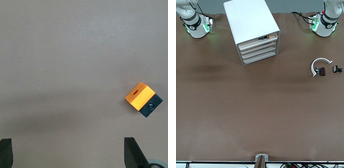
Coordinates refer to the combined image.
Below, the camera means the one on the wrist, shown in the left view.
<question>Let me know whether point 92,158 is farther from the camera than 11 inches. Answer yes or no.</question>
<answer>yes</answer>
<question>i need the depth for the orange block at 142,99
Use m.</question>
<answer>0.550 metres</answer>
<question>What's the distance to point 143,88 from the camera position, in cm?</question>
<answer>55.1 centimetres</answer>
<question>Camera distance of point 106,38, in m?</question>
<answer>0.596 metres</answer>
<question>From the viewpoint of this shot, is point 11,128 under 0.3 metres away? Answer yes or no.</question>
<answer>no</answer>
